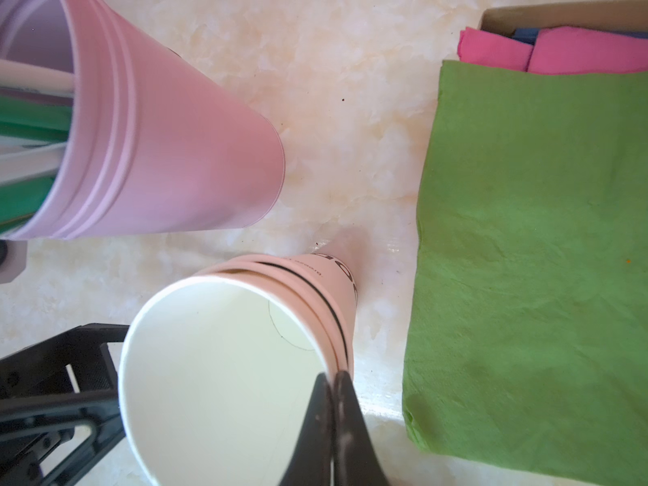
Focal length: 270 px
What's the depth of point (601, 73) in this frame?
~13.7 cm.

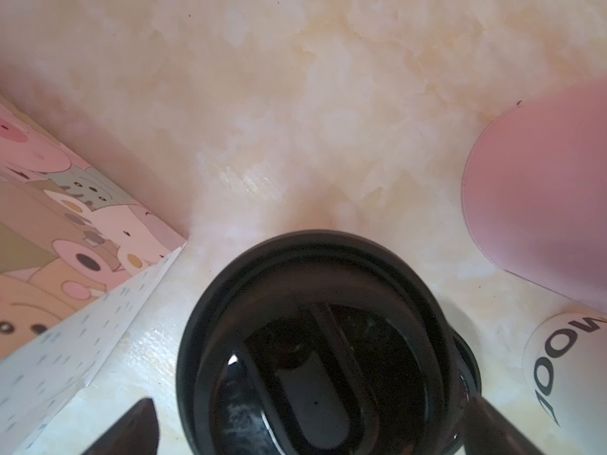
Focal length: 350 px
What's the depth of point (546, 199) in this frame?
~14.2 cm.

